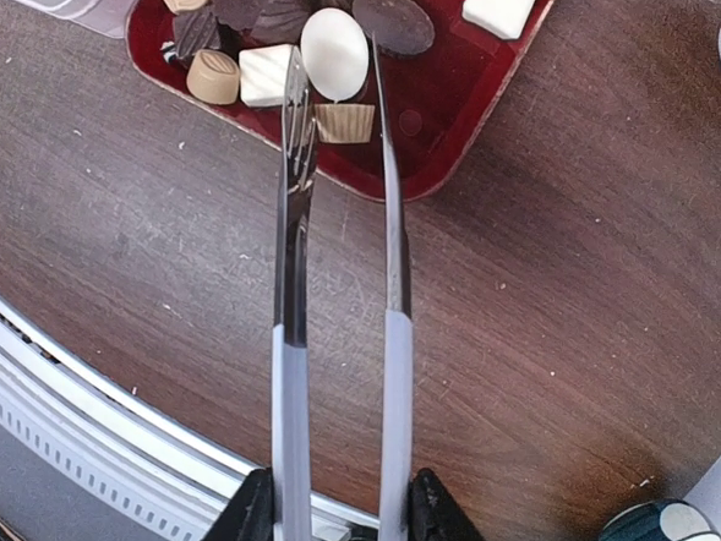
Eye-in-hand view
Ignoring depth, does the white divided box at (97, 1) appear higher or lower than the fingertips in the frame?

higher

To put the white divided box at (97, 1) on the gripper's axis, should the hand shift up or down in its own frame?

up

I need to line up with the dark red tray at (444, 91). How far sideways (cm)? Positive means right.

4.7

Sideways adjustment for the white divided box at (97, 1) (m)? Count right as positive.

-0.103

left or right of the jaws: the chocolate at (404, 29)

right

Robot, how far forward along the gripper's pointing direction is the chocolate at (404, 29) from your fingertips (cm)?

11.0

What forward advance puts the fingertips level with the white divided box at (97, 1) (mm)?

103

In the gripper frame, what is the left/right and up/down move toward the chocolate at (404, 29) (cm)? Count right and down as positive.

[2.6, -11.4]

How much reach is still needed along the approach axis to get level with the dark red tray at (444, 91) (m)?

0.124

